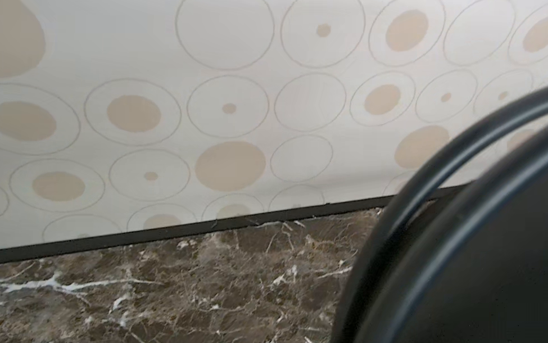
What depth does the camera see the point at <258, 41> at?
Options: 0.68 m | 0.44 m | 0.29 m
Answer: 0.44 m
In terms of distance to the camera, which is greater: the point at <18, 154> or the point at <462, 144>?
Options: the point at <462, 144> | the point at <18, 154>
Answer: the point at <18, 154>
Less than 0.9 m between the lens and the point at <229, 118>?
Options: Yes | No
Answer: Yes
